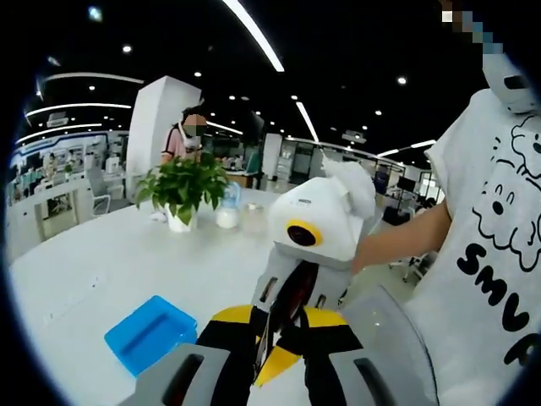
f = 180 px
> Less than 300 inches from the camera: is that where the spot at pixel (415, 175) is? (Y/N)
Y
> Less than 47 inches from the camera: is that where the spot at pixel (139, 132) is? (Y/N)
N
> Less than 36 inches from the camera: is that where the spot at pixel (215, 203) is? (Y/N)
Y
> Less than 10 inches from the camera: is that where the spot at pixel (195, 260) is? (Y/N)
N
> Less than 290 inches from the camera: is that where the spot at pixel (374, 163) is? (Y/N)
Y
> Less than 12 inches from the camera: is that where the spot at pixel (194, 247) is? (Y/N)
N
